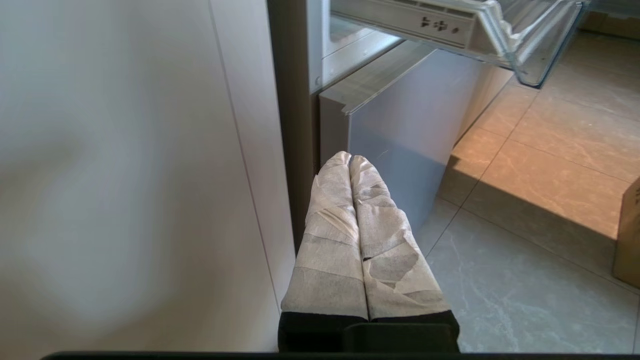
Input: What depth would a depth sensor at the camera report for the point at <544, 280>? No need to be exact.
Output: approximately 42 in
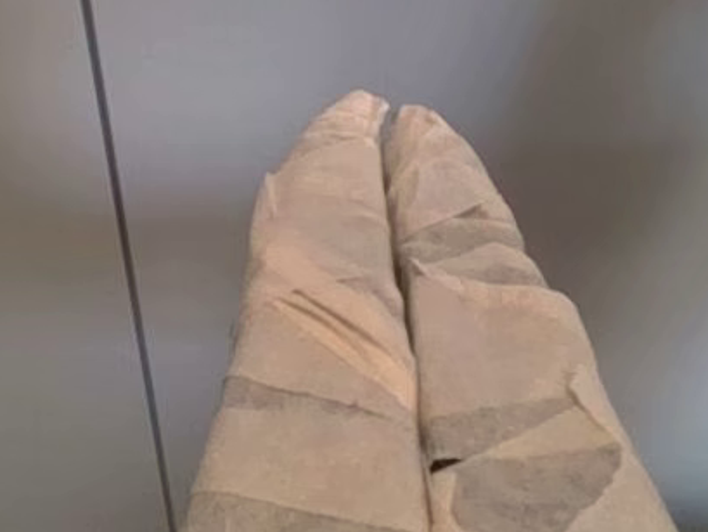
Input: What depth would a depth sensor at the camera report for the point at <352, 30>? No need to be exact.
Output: approximately 21 in
